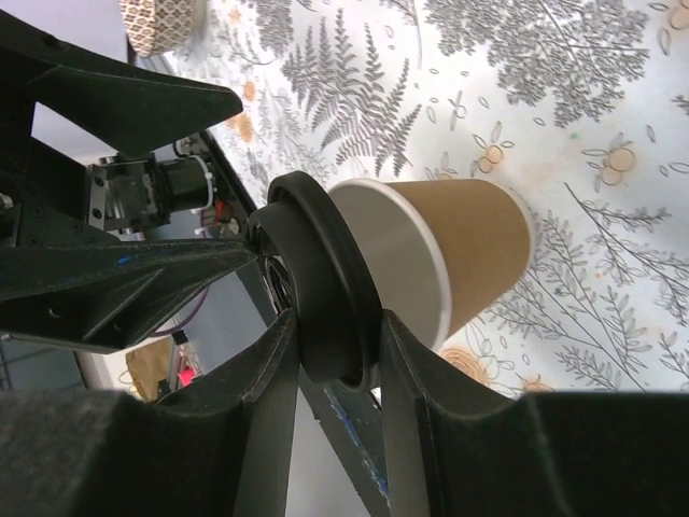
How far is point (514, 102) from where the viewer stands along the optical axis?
20.9 cm

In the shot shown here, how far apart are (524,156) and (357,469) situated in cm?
35.5

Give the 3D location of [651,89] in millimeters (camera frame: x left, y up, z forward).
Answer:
(-120, 68, 164)

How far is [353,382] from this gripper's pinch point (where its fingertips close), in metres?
0.027

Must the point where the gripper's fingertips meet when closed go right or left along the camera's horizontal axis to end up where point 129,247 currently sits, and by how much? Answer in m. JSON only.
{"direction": "left", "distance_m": 0.079}

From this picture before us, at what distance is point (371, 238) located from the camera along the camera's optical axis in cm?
16.0

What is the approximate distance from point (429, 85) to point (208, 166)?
337 millimetres

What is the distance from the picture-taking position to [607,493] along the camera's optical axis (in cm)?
2.9

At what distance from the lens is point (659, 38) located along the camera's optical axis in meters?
0.158

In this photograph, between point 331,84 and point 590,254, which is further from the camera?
point 331,84

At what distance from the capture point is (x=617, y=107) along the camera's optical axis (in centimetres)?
17.4

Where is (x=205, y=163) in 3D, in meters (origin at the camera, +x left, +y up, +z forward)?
(0.167, 0.120, 0.506)

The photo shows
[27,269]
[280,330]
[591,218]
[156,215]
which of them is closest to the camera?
[280,330]

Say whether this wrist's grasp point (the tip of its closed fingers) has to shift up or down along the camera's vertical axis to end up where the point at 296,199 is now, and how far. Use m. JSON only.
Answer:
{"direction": "up", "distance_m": 0.041}

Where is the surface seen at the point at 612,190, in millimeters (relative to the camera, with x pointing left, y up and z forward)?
(-117, 32, 184)

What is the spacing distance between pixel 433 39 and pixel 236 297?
43.8 cm

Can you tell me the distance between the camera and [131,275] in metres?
0.165

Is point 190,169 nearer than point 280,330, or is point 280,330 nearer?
point 280,330

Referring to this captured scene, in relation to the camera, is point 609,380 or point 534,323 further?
point 534,323

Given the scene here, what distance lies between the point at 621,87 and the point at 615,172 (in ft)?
0.113

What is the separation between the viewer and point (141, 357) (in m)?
1.987

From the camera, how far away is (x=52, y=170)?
210 mm

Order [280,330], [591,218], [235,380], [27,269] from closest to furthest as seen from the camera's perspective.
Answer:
[235,380] → [280,330] → [27,269] → [591,218]

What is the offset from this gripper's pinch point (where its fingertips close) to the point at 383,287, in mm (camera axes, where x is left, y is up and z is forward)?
(-16, 10, 8)

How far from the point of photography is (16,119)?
0.593ft

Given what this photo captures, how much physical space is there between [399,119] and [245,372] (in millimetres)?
220

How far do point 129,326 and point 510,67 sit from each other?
0.715 feet
